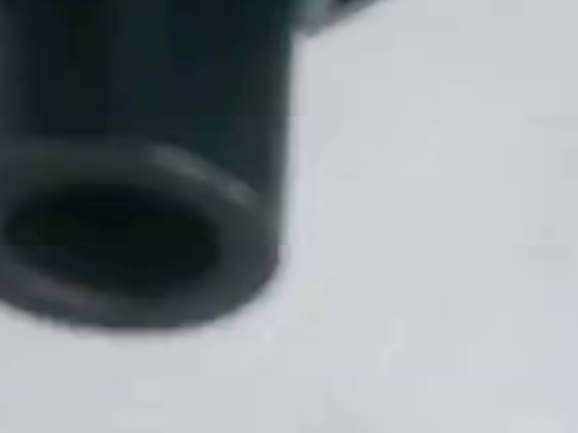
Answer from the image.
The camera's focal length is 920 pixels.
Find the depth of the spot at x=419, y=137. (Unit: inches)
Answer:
10.8 in
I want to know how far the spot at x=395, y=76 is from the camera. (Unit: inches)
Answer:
10.6 in
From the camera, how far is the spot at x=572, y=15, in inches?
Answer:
10.6 in
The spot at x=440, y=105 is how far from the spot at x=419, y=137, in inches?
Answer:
0.5 in
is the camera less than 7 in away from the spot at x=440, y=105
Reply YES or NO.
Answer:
NO
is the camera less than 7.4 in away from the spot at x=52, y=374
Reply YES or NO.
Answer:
NO
